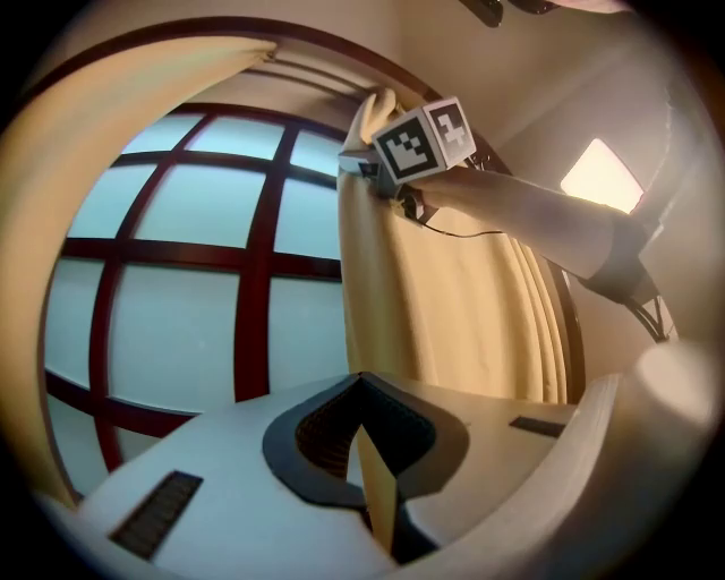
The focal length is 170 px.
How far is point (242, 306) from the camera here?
0.23 m

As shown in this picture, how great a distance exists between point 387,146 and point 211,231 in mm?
305

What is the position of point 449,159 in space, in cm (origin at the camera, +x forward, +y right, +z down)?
(13.4, 8.8, -12.5)

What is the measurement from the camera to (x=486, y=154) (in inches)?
25.62

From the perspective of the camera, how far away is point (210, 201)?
0.810 feet

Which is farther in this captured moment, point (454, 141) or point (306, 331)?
point (306, 331)

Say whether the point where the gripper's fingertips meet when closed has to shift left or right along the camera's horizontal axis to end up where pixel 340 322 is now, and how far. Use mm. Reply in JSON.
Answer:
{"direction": "left", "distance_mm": 42}

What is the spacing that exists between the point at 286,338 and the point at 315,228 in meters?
0.22

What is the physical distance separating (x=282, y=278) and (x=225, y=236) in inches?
5.07

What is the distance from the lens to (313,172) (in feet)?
1.27

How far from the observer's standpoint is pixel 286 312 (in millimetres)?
257

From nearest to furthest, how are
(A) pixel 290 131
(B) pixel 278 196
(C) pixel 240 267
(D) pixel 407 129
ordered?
(D) pixel 407 129, (C) pixel 240 267, (B) pixel 278 196, (A) pixel 290 131

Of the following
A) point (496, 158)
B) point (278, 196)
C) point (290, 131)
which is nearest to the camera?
point (278, 196)

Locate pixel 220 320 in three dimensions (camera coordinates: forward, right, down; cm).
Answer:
(20.7, -20.4, 5.0)

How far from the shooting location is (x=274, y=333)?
238mm

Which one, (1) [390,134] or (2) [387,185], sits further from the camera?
(2) [387,185]

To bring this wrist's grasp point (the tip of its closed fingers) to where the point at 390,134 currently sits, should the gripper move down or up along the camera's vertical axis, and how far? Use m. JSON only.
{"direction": "up", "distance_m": 0.208}

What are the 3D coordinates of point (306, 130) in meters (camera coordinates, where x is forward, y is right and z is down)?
(0.440, -0.178, -0.517)

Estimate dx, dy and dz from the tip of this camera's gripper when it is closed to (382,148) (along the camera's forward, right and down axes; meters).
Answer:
(0.046, 0.016, -0.202)

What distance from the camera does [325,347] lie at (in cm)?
26.6

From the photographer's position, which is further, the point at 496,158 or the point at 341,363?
the point at 496,158

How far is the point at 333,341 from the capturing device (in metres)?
0.28

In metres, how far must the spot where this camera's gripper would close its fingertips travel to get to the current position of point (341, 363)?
0.18

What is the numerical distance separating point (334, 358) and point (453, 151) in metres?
0.32

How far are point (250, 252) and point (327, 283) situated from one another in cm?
14.5

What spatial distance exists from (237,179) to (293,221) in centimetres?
16.8

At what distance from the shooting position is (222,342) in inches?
7.85
